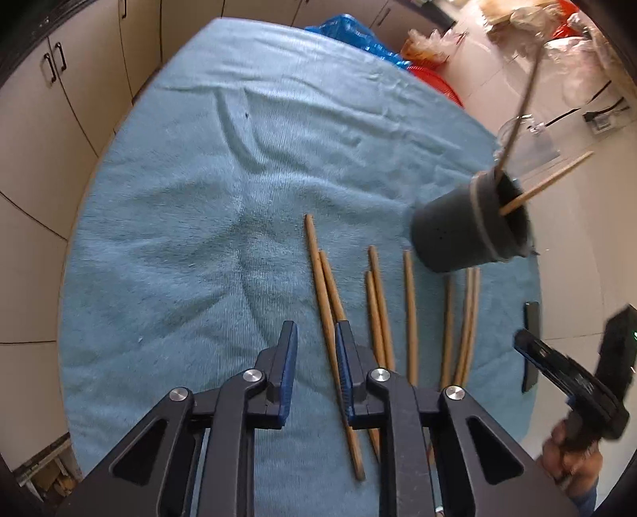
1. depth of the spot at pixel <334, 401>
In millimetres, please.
167 mm
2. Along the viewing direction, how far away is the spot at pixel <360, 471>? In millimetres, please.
156 mm
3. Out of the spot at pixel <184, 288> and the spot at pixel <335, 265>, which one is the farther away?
the spot at pixel <335, 265>
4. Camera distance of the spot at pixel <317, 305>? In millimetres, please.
179 mm
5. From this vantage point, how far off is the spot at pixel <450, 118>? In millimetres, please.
340 mm
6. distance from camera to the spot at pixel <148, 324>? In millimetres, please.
132 mm
